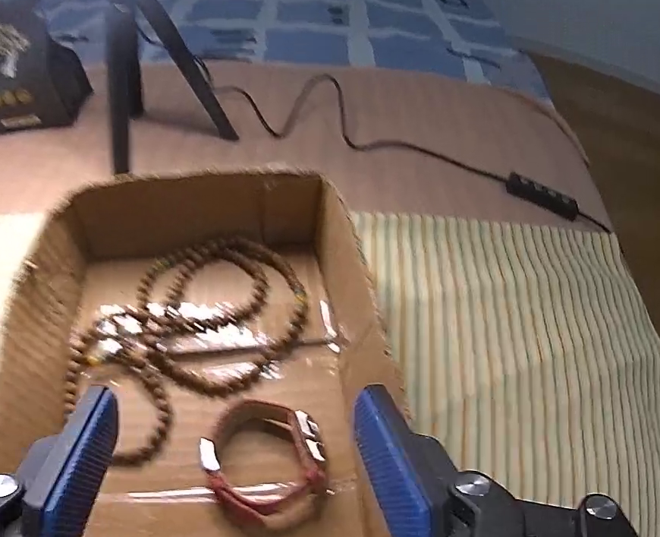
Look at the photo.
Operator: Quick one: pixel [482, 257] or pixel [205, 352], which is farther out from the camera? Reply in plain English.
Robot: I'd go with pixel [482, 257].
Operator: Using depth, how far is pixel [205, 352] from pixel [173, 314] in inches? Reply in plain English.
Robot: It's about 1.2 inches.
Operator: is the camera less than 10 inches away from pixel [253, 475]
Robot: Yep
